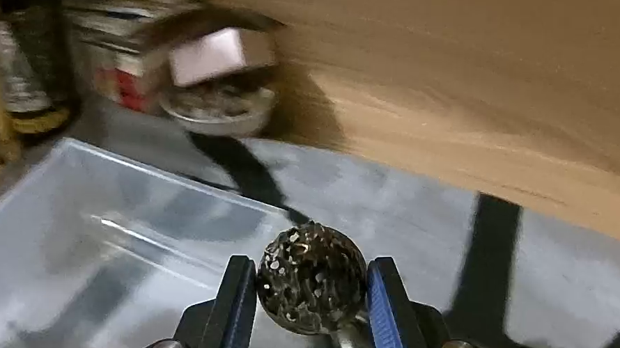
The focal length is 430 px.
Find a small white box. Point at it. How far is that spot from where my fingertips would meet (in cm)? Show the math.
Where the fingertips would meet: pixel (310, 284), depth ≈ 12.9 cm
Small white box: pixel (228, 51), depth ≈ 35.6 cm
Ahead = object depth - fingertip depth = 35.6 - 12.9 = 22.7 cm
Right of the fingertips ≈ -6.9 cm
Down from the fingertips ≈ -13.4 cm
Distance = √(ahead² + right² + down²) = √(22.7² + (-6.9)² + (-13.4)²) = 27.2 cm
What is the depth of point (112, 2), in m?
0.349
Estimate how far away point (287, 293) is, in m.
0.109
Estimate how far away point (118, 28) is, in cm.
32.8
